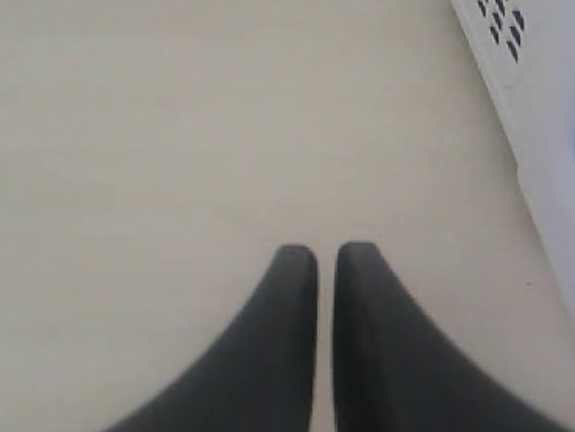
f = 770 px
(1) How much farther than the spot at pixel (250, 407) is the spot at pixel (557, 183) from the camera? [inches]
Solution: 11.6 inches
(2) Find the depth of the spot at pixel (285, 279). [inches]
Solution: 4.2 inches
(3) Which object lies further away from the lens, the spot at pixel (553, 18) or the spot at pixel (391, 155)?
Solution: the spot at pixel (391, 155)
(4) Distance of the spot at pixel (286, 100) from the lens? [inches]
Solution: 19.5 inches
